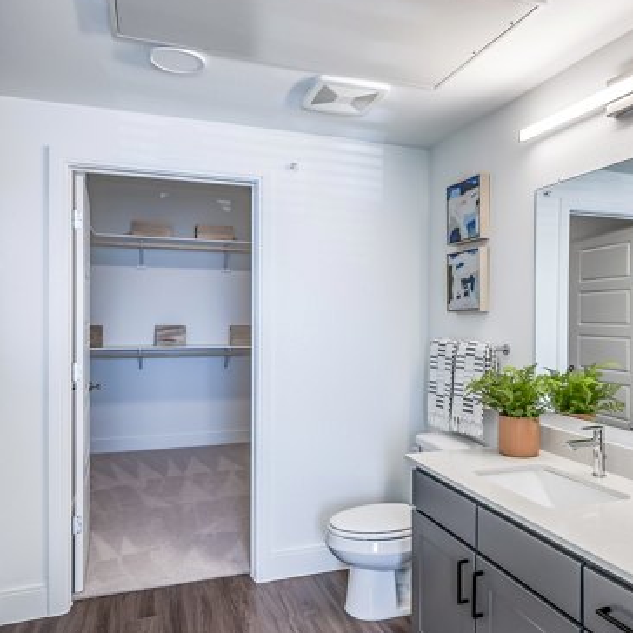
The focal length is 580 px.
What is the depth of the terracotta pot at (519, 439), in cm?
225.2
